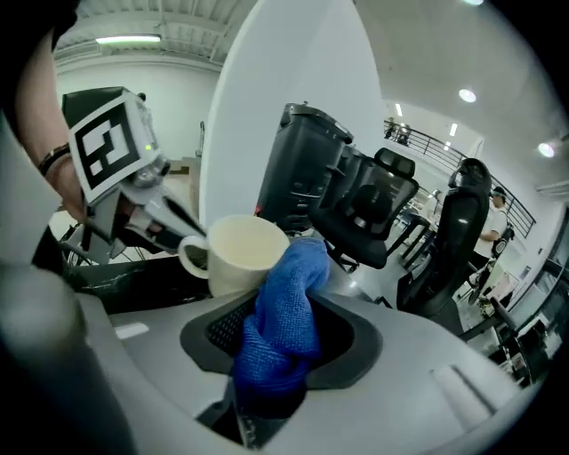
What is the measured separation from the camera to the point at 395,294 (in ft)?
3.543

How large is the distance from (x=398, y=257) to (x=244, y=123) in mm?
2736

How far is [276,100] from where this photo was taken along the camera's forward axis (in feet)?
1.273

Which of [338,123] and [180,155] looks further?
[180,155]

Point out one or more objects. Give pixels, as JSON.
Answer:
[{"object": "blue cloth", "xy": [282, 319]}]

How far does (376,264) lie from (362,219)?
556 millimetres

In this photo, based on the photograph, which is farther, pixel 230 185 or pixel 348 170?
pixel 348 170

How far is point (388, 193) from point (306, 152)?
71.3 centimetres

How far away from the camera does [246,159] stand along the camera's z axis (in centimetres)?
47.9

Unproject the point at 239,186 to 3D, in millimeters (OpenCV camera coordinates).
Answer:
(-184, -162, 533)

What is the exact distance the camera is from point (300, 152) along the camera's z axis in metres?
0.777

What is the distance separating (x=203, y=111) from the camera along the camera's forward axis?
234.8cm

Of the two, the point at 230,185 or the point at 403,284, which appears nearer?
the point at 230,185

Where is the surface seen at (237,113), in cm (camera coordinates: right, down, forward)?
(-15.1, -36.8, 35.4)

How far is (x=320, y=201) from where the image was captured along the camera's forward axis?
3.744 ft

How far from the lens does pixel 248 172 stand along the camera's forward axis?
0.519 metres

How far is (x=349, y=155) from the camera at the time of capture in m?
1.252

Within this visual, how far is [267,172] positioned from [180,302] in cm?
88.6
